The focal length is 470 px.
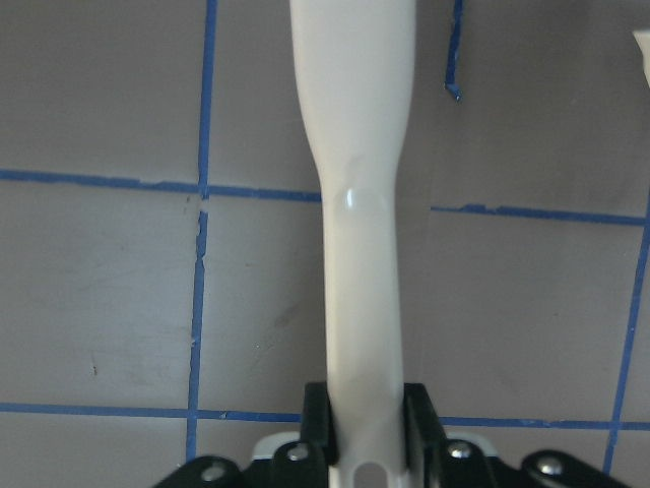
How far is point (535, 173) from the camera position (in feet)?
1.67

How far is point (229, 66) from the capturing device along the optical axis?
47.1 centimetres

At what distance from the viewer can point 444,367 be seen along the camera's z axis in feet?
1.73

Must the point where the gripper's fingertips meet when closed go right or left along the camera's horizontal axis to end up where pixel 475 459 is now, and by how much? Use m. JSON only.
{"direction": "right", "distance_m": 0.022}

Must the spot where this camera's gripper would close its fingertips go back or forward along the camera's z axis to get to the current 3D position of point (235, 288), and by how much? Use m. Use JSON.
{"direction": "forward", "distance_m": 0.338}

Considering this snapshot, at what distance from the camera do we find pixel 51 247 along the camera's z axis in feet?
1.56

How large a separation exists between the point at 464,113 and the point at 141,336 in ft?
1.36

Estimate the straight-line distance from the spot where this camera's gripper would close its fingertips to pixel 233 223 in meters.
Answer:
0.36

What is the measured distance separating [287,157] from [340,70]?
331 millimetres

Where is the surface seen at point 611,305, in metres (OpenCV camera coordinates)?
(0.324, 0.071, 0.537)

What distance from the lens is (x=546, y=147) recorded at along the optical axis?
508mm

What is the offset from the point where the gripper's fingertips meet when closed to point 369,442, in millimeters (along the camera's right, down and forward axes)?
(0, 2, -19)

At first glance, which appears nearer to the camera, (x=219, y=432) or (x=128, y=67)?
(x=128, y=67)

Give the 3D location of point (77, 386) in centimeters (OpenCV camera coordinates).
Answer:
(-26.7, 15.2, 49.7)

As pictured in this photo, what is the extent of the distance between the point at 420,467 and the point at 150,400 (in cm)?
44.9

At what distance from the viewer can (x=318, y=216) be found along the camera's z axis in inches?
19.55

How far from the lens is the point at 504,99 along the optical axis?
497mm

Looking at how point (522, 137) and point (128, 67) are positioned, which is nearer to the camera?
point (128, 67)

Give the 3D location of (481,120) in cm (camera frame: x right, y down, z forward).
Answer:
(16.2, -13.0, 49.8)

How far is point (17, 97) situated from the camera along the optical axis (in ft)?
1.50

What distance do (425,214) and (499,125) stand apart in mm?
122

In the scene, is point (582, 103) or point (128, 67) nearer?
point (128, 67)

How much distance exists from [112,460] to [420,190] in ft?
1.46

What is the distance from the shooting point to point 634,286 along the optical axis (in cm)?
53.6

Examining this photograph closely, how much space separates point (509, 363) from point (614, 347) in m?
0.13
